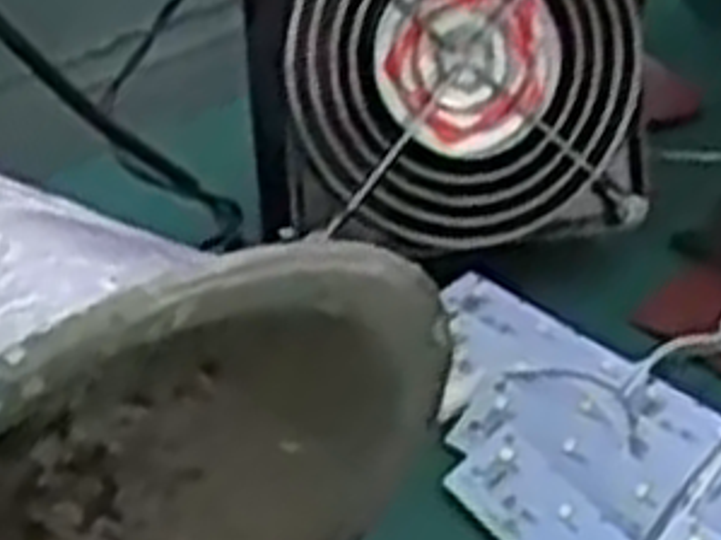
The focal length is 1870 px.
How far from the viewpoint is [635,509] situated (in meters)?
0.506

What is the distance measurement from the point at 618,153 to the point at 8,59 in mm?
205

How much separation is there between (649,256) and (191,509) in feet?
0.795

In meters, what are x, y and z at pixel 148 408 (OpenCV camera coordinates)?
(-0.048, 0.031, 0.419)

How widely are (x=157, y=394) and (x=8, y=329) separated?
11.1 cm

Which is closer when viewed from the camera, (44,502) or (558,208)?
(44,502)

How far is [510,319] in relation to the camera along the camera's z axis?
0.571m

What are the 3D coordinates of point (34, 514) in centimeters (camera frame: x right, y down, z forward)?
(-7.4, 5.6, 42.3)

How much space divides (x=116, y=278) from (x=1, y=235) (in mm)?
33

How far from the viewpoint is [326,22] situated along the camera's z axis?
0.567 meters

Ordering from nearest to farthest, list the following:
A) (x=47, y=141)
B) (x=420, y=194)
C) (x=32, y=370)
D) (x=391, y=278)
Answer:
(x=32, y=370)
(x=391, y=278)
(x=47, y=141)
(x=420, y=194)

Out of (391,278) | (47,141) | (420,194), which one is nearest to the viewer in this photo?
(391,278)

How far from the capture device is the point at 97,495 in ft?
1.383

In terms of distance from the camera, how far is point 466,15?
58.5 centimetres

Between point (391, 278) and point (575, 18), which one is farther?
point (575, 18)

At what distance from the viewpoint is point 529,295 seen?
0.587 m

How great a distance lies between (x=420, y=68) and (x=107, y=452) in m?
0.197

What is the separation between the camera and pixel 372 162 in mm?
579

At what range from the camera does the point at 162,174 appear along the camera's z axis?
0.536m

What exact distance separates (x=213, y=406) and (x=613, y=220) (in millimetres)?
235

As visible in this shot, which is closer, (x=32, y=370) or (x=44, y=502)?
(x=32, y=370)

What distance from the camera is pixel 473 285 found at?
581 millimetres

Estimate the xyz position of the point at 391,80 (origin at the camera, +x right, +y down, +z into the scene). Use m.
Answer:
(0.010, -0.058, 0.573)
